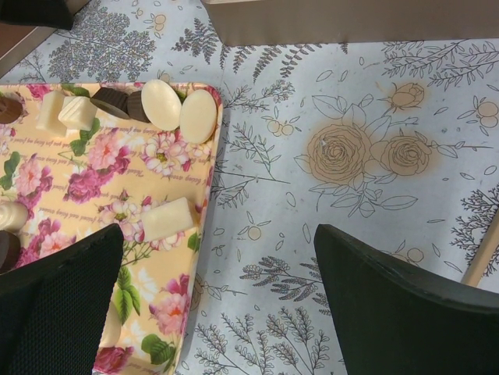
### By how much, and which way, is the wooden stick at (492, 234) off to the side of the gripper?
It's 14.9 cm to the right.

